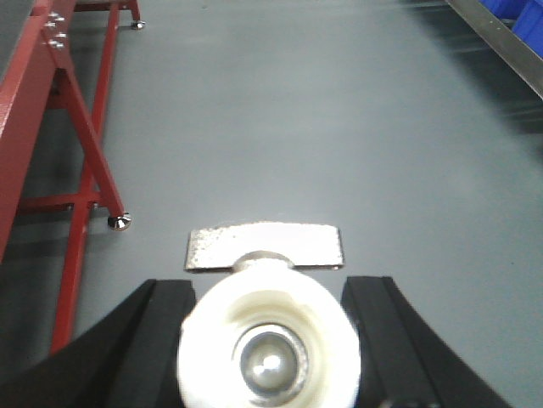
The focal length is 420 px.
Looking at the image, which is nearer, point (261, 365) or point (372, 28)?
point (261, 365)

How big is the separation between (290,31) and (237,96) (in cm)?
63.9

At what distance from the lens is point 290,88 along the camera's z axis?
193.9cm

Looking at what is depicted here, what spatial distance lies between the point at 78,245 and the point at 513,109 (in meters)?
1.845

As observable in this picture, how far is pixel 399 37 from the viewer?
2.251 metres

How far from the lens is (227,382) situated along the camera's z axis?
107 mm

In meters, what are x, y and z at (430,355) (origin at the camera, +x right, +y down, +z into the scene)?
(0.039, 0.039, 0.097)

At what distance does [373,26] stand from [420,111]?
735 millimetres

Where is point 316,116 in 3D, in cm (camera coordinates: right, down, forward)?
(23.6, -29.6, 181.3)

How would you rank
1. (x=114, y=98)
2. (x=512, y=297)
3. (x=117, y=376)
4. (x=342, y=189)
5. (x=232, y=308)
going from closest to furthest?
(x=117, y=376), (x=232, y=308), (x=512, y=297), (x=342, y=189), (x=114, y=98)

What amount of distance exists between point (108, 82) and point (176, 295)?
6.045 ft

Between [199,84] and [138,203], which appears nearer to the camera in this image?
[138,203]

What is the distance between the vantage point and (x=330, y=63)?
6.827 ft

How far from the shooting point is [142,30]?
2289mm

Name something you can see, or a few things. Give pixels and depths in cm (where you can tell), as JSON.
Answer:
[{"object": "flat silvery handle", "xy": [263, 247]}, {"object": "white valve", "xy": [268, 337], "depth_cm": 11.7}]

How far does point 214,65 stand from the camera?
2.065 m

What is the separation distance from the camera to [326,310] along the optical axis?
0.116 meters

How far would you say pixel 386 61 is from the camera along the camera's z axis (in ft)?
6.890
